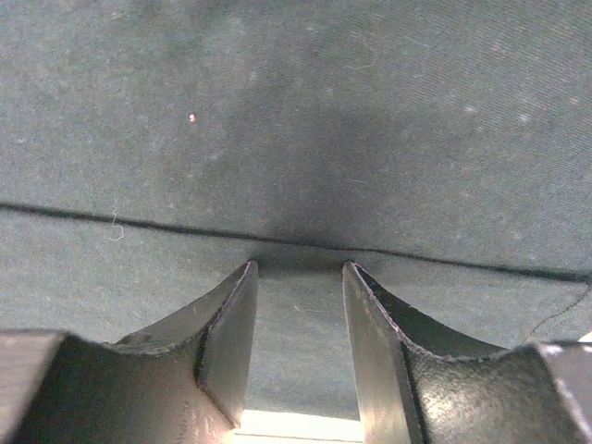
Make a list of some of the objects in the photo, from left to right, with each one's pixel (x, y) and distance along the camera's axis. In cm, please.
dark gray fabric: [72, 276]; 16.7 cm
dark gray fabric: [459, 130]; 11.1 cm

